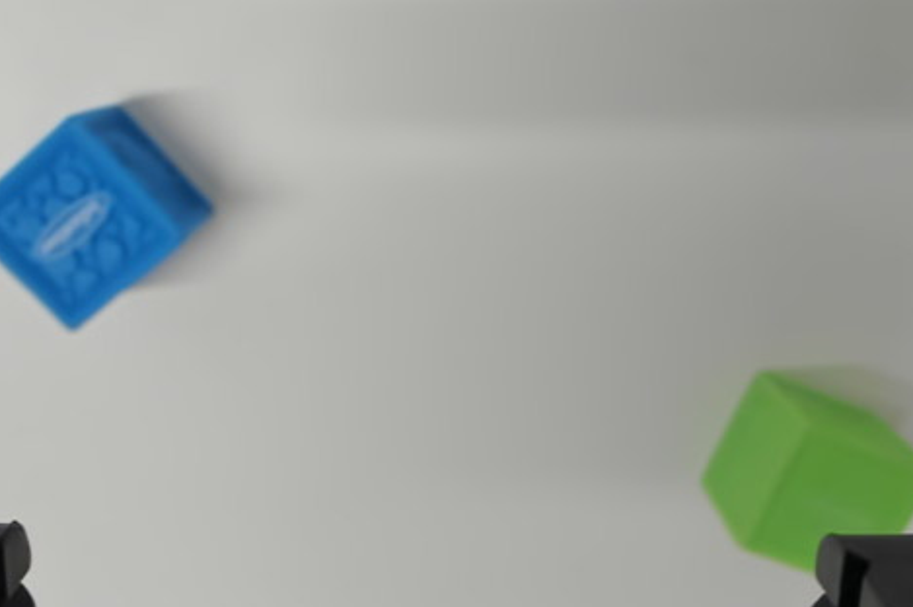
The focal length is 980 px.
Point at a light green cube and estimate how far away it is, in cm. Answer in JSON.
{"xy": [806, 465], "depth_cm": 36.0}
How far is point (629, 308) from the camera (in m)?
0.398
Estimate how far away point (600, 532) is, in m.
0.426
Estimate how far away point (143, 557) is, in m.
0.425
